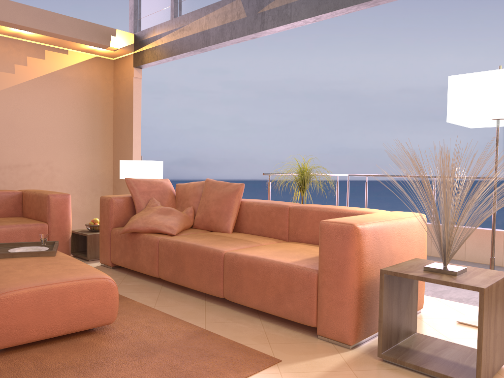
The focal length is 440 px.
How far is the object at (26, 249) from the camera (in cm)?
289.8
